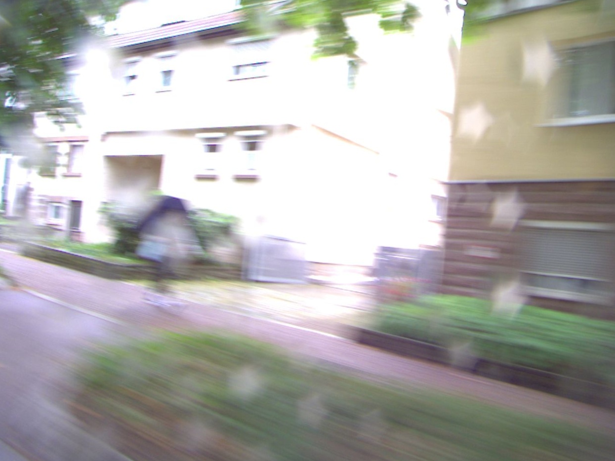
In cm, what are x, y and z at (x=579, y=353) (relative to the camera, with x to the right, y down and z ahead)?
(305, 133, 513)

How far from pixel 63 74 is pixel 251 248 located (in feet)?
17.1

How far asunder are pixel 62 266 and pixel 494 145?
373 inches

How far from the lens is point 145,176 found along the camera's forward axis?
1907cm

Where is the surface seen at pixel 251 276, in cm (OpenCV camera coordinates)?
(-138, 113, 1263)

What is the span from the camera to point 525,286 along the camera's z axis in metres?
7.78

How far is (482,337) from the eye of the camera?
585 cm

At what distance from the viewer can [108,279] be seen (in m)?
10.4

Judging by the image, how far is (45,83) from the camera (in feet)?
35.4

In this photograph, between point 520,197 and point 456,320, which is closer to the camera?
point 456,320

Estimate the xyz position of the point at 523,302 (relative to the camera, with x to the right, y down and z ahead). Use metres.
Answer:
(3.52, 1.13, 7.55)

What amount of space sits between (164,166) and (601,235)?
16213 mm

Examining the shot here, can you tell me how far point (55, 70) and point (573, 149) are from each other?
932 cm

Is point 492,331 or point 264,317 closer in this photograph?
point 492,331

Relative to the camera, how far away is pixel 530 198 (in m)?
7.66

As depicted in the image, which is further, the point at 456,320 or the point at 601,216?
the point at 601,216

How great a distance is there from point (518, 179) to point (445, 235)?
161 centimetres

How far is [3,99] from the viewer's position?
776 centimetres

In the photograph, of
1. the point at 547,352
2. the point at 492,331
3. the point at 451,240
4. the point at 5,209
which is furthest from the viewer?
the point at 5,209

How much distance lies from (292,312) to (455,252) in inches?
123

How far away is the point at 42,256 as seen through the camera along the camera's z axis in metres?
12.0

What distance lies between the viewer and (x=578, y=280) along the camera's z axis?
7.25 metres

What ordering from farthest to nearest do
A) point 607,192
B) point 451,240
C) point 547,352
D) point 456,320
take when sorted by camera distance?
point 451,240, point 607,192, point 456,320, point 547,352
